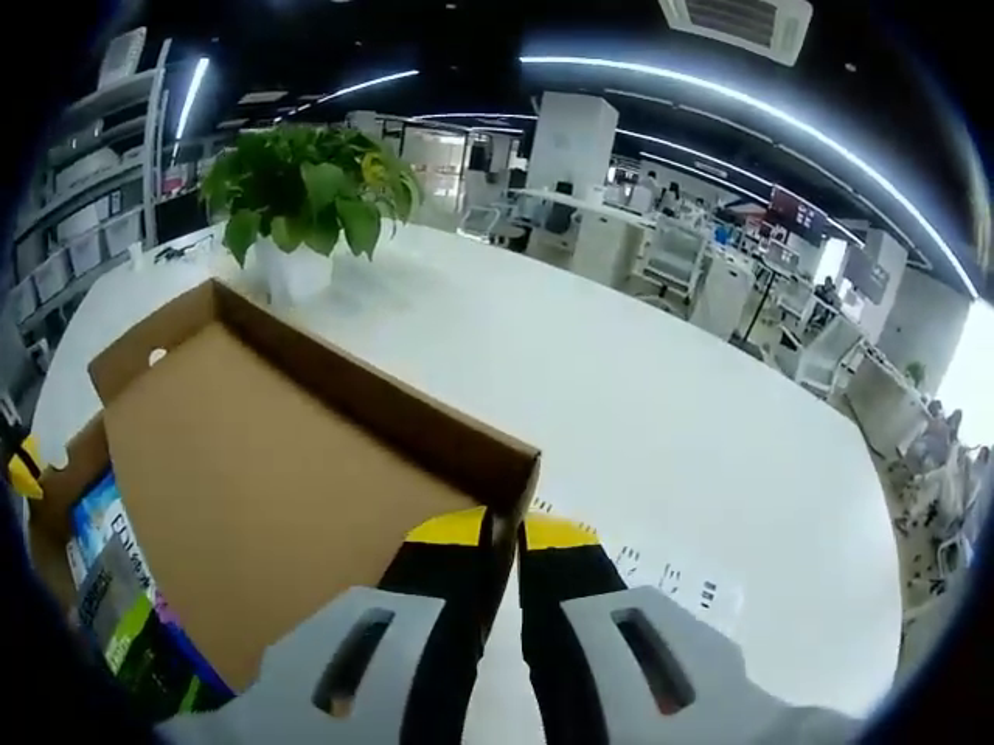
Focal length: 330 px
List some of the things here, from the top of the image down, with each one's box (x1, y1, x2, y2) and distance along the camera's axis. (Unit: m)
green potted plant: [200, 126, 421, 306]; 0.323 m
white office chair: [509, 194, 548, 227]; 4.288 m
white office chair: [457, 206, 502, 242]; 2.675 m
white office chair: [641, 216, 708, 300]; 2.312 m

